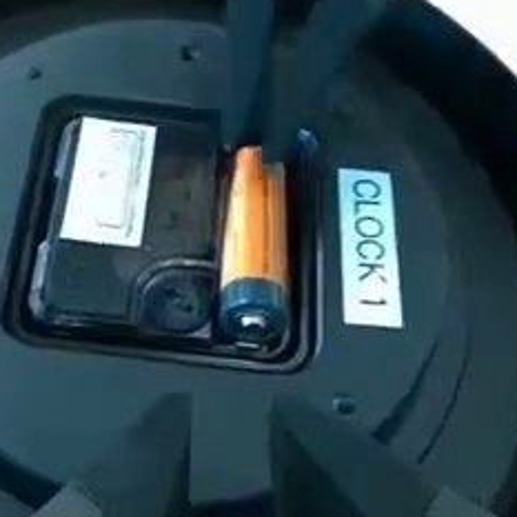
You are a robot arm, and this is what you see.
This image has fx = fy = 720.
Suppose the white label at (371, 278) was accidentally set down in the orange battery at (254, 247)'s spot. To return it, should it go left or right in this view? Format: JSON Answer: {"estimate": "right"}
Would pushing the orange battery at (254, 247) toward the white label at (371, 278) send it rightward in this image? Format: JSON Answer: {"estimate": "yes"}
